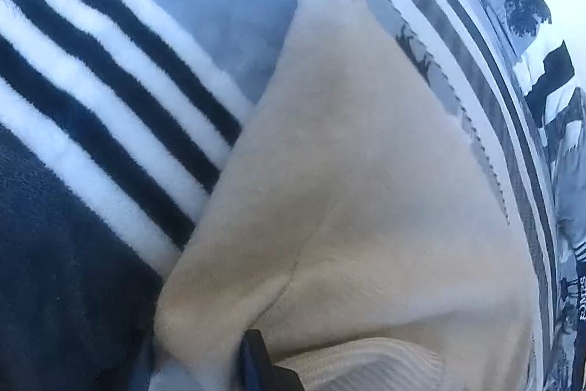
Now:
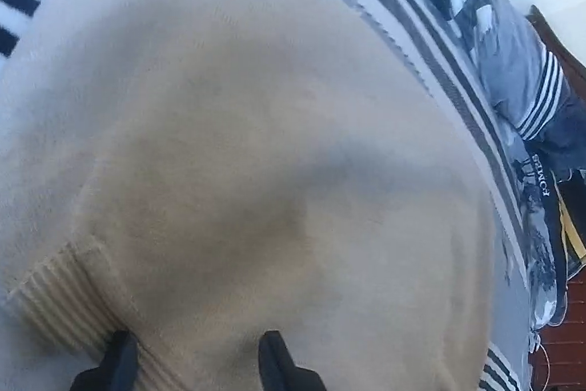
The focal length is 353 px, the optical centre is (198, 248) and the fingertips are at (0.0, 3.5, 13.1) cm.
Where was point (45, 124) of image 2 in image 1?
[229, 272]
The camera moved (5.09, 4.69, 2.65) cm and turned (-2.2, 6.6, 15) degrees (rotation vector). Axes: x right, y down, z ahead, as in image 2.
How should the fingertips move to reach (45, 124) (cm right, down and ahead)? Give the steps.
In image 1: (229, 272)
Lens distortion: too large to triangulate
Depth ≈ 11.3 cm
Right of the camera ≈ -5.5 cm
Down from the camera ≈ -4.5 cm
Offset = (right, down, depth) - fingertips = (-5.5, -4.5, 11.3) - (0.0, 3.5, 13.1) = (-5.5, -8.0, -1.8) cm
If I closed now, would that point be between the fingertips? no
